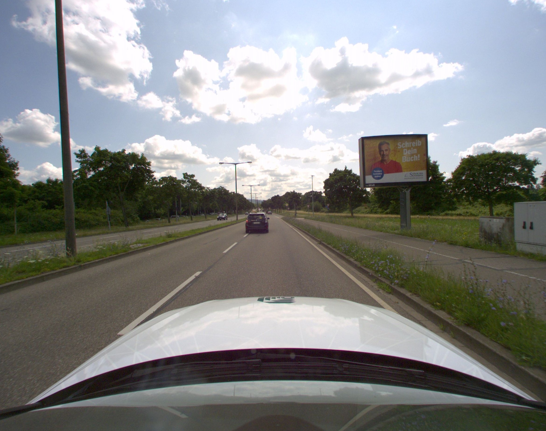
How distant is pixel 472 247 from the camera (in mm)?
7241

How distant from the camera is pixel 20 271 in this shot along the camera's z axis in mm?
5302

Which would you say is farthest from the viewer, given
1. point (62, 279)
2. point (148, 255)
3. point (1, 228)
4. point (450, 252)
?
point (1, 228)

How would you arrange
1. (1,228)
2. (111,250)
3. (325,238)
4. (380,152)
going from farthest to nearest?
(1,228), (380,152), (325,238), (111,250)

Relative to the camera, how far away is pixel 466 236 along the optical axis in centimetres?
832

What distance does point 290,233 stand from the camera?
16.4 metres

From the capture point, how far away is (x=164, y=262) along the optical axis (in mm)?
7144

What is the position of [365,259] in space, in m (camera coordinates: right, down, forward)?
(2.40, 1.13, 5.88)

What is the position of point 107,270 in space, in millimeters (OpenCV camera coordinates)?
(-4532, 1497, 6235)

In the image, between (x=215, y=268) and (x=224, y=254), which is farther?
(x=224, y=254)

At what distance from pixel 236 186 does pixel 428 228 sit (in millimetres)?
31529

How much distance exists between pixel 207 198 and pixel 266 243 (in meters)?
55.9

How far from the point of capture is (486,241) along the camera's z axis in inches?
276

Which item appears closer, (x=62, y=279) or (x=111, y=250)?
(x=62, y=279)

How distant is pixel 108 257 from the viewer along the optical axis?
732 centimetres

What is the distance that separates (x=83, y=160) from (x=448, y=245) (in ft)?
115

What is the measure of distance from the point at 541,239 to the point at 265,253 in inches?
297

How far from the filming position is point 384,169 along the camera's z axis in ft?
41.7

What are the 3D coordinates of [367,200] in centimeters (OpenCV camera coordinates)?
(2054, -319, 4899)

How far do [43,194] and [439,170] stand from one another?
6680 centimetres

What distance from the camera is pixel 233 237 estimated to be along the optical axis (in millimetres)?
14593

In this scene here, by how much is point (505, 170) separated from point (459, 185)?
18.0 feet

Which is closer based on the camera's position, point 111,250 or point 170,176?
point 111,250
